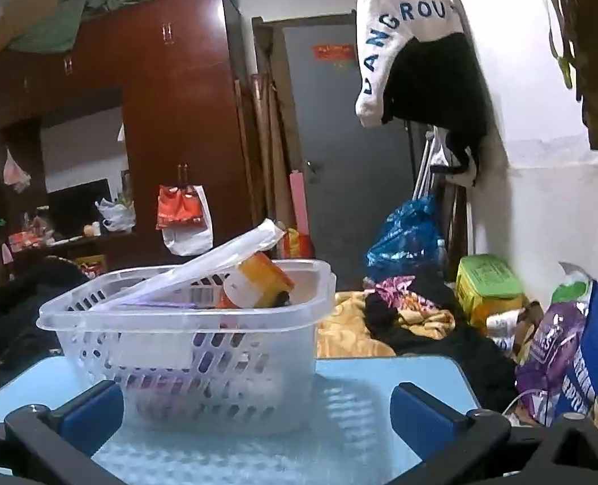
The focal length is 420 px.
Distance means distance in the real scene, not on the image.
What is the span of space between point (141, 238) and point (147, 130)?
71.8 centimetres

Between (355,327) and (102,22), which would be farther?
(102,22)

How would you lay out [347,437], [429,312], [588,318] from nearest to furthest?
[347,437] < [588,318] < [429,312]

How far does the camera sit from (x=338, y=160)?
282.5 cm

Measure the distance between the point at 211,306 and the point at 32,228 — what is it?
10.178ft

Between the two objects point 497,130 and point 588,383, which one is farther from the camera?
point 497,130

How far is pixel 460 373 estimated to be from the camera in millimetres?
445

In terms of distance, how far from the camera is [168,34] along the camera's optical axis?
242.5 cm

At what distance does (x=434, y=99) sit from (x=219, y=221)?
165.2 cm

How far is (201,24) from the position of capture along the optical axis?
7.896ft

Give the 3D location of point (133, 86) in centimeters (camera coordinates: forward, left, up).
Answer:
(249.9, 105.7, 104.9)

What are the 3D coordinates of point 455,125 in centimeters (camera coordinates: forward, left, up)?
(131.5, -52.5, 39.8)

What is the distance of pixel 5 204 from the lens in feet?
8.880

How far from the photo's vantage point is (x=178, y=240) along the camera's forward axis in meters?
2.600

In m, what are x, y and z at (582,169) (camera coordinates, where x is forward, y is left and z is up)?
(0.794, -0.646, 0.181)

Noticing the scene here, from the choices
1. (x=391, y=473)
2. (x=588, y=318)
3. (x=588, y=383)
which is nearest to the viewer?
(x=391, y=473)

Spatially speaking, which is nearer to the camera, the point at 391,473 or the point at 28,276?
the point at 391,473

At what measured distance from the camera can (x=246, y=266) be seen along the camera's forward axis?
0.399 m

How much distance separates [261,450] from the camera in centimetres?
33.3

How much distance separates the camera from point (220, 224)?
2.614 metres

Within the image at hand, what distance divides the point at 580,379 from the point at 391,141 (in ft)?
7.879

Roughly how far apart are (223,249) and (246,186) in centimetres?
218.8

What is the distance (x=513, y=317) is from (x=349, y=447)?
0.923 meters
